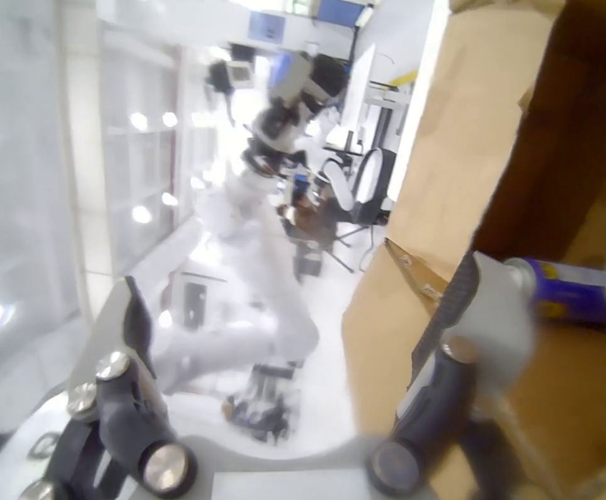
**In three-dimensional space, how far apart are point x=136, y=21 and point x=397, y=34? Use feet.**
It's about 13 feet.

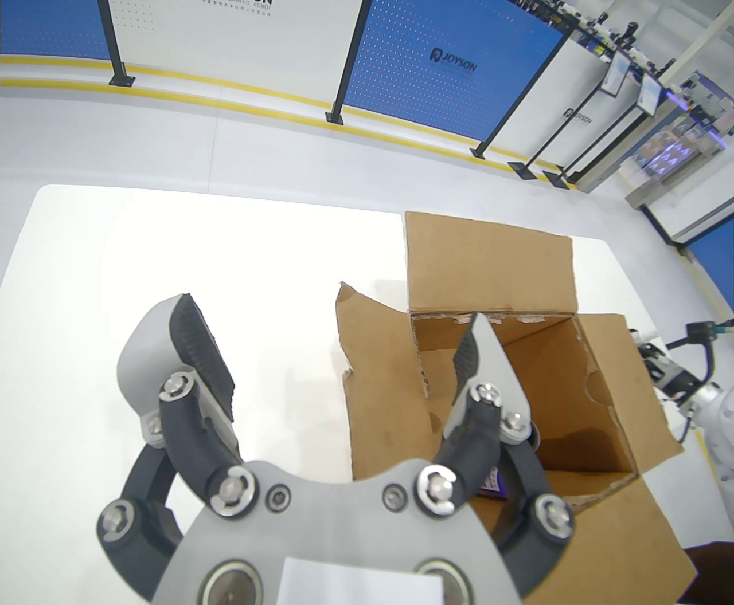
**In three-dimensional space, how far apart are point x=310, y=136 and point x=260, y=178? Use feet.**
It's about 2 feet.

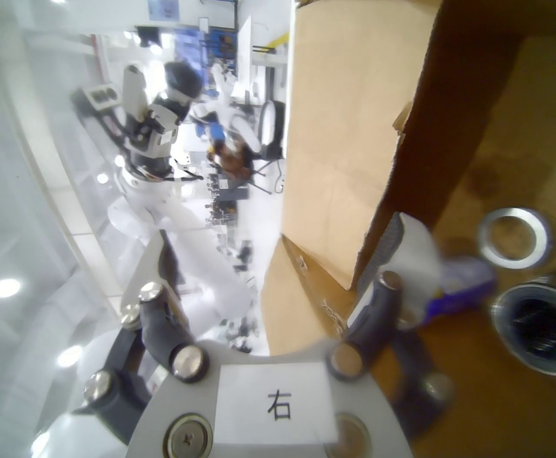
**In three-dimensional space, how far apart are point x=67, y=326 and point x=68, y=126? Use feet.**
It's about 15 feet.

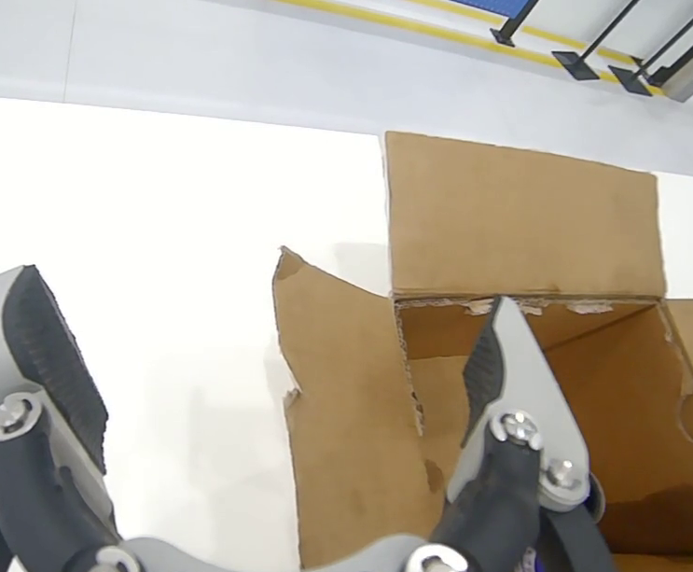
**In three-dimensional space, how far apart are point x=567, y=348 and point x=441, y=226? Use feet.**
It's about 1 foot.

